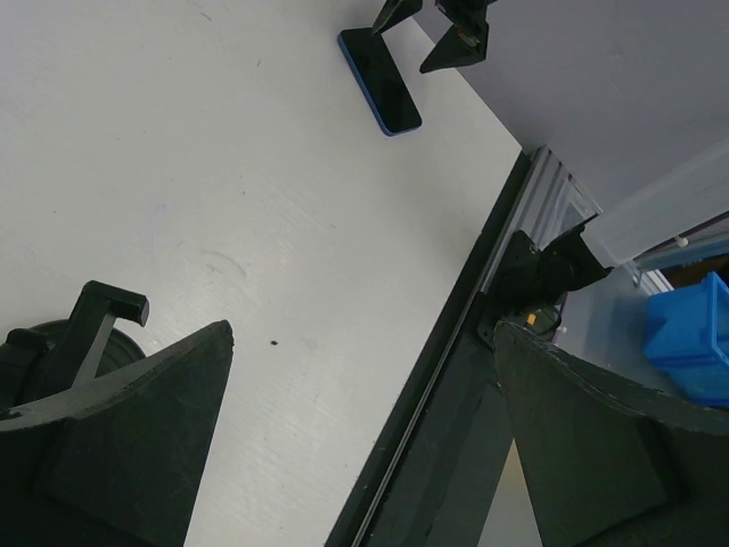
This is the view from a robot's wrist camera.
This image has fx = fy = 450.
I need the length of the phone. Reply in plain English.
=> The physical length of the phone comes to roughly 15 cm.
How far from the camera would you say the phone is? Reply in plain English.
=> Judging by eye, the phone is 57 cm from the camera.
